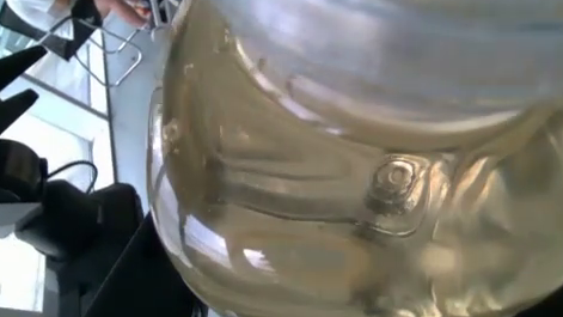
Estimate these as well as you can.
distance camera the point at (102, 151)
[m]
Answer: 2.83
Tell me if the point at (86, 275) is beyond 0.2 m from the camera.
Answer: yes
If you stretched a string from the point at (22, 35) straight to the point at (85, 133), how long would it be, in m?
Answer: 0.85
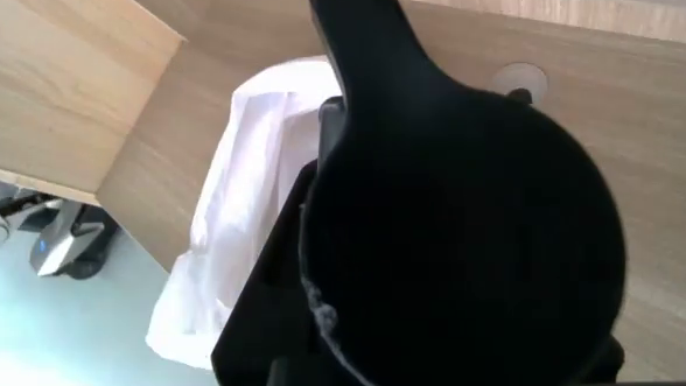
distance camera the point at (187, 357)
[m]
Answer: 0.38
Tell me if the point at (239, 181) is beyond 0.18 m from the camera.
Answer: yes
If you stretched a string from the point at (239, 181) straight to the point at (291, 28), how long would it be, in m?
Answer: 0.27
